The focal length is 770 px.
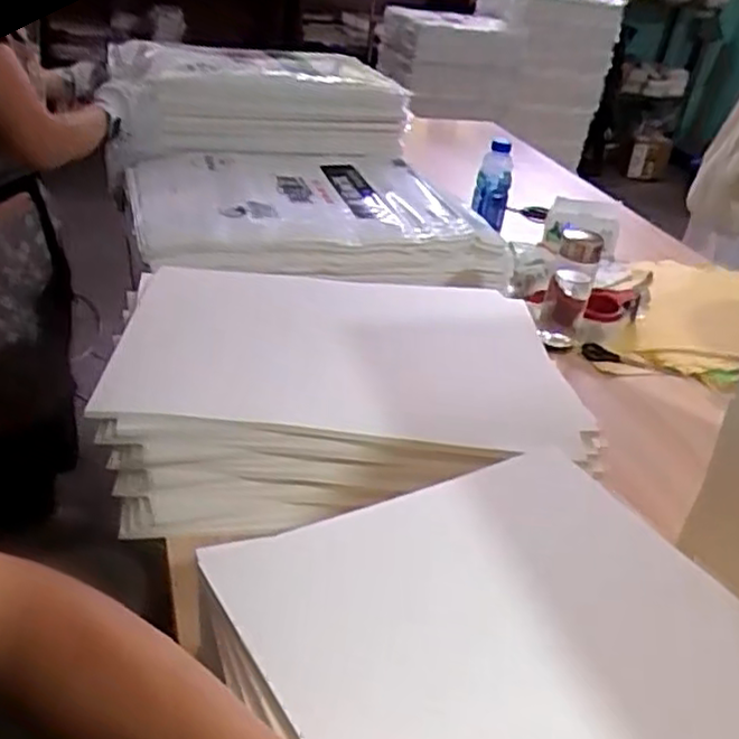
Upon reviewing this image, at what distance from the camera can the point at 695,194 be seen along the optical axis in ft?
7.832

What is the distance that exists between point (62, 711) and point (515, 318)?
33.00 inches

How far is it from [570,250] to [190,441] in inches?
26.47

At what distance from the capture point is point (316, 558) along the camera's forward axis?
604mm

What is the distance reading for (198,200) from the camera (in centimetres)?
134.3

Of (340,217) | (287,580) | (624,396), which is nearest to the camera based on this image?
(287,580)

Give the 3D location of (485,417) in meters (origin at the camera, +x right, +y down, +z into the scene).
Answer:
(0.155, 0.063, 1.029)

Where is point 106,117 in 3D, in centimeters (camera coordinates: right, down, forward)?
(-45.8, -44.0, 134.4)

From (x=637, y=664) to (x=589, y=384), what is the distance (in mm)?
700

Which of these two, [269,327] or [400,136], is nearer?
[269,327]

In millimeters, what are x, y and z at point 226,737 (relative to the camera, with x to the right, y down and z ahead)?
(-72, 184, 386)

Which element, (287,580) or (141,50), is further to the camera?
(141,50)

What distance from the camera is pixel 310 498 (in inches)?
31.83

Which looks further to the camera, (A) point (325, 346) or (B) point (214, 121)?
(B) point (214, 121)

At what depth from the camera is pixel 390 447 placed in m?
0.801

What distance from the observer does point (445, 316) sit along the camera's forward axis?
3.559 feet

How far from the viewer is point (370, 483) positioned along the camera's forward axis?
0.809 metres

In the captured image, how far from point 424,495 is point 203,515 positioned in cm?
25.0

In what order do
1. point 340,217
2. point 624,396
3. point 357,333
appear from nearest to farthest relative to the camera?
point 357,333, point 624,396, point 340,217

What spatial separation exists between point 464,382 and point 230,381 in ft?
1.082

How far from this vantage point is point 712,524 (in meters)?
0.779

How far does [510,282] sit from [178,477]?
80.9cm

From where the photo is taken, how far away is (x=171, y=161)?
57.83 inches
